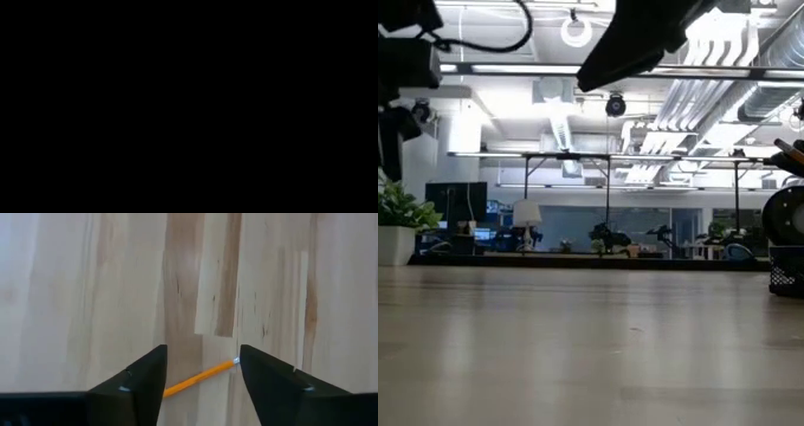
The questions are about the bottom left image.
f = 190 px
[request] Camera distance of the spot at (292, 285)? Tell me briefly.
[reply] That's 0.230 metres.
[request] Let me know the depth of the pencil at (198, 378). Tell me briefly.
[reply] About 0.209 metres from the camera.
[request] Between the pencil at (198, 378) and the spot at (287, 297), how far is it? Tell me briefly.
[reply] About 0.142 metres, straight-line.
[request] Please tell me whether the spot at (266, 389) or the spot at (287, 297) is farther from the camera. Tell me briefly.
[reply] The spot at (287, 297) is further away.
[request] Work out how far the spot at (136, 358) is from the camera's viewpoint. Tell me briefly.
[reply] I'd say 0.204 metres.
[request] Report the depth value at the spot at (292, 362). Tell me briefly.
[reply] I'd estimate 0.224 metres.
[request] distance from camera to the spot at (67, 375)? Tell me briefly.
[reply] Roughly 0.195 metres from the viewpoint.
